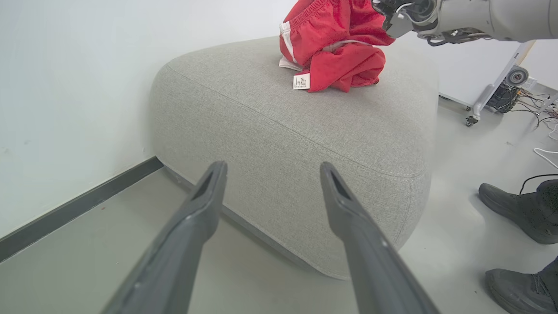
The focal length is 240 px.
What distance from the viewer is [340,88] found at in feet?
1.397

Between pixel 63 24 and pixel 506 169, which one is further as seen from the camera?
pixel 506 169

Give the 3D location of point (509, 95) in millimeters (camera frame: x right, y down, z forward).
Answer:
(1687, -450, 1652)

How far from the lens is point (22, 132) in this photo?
1.157 feet

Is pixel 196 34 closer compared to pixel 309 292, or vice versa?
pixel 309 292

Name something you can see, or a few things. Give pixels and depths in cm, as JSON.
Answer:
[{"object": "grey seat", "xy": [298, 131], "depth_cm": 36.2}]

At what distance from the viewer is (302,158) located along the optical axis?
0.357 meters

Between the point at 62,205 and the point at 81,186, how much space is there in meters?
0.054

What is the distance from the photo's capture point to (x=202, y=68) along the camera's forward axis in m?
0.432

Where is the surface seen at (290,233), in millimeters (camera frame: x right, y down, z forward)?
(22, 138, 418)

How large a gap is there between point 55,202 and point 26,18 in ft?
1.180

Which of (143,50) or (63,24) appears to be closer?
(63,24)

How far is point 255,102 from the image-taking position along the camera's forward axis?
0.387m

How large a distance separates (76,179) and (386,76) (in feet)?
2.455

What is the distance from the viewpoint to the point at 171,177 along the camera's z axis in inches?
25.65

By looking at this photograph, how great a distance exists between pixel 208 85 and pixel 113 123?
265mm

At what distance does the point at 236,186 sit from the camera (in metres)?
0.434

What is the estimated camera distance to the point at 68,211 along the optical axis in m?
0.483
